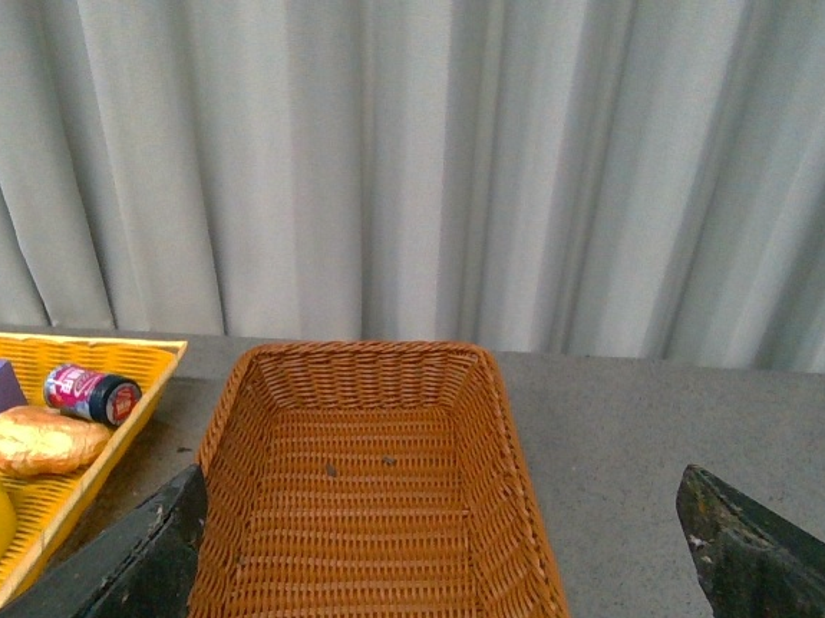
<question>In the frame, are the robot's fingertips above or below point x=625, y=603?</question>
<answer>above</answer>
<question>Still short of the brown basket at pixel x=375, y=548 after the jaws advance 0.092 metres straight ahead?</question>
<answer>yes</answer>
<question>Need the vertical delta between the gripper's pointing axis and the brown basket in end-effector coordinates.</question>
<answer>down by 0.263 metres</answer>
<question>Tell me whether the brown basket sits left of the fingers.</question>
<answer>yes</answer>
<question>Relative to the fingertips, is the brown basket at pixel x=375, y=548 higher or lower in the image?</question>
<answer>lower</answer>
